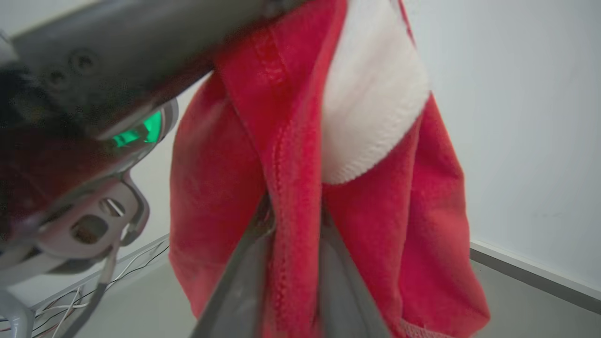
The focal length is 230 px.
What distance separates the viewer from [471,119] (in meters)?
0.477

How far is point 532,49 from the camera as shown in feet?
1.187

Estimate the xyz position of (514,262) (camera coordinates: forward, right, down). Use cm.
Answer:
(52.0, 50.8, 18.2)

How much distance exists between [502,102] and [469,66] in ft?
0.308

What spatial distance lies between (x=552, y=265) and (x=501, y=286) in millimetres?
119

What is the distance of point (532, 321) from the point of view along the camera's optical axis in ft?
1.527

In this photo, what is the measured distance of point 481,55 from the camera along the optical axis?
0.419 metres

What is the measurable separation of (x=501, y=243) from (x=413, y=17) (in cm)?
55.6

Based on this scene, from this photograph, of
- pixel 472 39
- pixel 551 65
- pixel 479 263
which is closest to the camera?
pixel 551 65

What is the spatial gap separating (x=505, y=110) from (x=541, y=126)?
0.063 meters

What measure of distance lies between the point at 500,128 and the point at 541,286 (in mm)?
378

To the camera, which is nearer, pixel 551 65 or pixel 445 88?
pixel 551 65

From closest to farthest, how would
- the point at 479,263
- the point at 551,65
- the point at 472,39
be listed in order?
the point at 551,65
the point at 472,39
the point at 479,263

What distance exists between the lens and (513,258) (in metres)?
0.520

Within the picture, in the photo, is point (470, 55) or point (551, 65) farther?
point (470, 55)

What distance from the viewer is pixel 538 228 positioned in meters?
0.457

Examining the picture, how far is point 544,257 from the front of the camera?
0.467 metres

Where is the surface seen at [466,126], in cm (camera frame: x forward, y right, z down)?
(49.1, 36.1, -12.9)

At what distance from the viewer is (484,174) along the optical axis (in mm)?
500

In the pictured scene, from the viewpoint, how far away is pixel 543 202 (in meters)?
0.433

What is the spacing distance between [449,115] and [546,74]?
16.8cm

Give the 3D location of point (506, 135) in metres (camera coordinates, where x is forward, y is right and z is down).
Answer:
(0.440, 0.408, -0.100)
